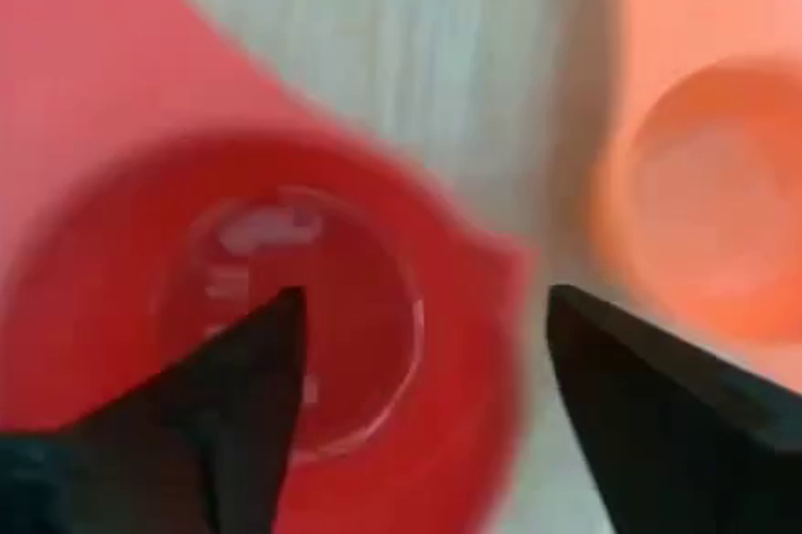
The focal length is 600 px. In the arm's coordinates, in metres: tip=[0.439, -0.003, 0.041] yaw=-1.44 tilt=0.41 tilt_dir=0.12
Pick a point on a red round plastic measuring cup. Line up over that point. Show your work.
Red round plastic measuring cup: pixel (362, 300)
Spot straight below the gripper: (409, 291)
Error right in the picture: about -0.012 m
Error up in the picture: about -0.002 m
Picture right, in the arm's axes = (cos(yaw), sin(yaw)) = (cos(-1.44), sin(-1.44)) = (0.130, -0.991)
Picture up, in the arm's axes = (-sin(yaw), cos(yaw)) = (0.991, 0.130)
Move = error right * picture right + error up * picture up = -0.012 * (0.130, -0.991) + (-0.002) * (0.991, 0.130) = (-0.004, 0.012) m
New position = tip + move = (0.439, -0.003) + (-0.004, 0.012) = (0.435, 0.009) m
Distance to move = sqrt((-0.004)^2 + 0.012^2) = 0.013 m
Lined up before the move (within 0.02 m)? 0.013 < 0.02, so yes
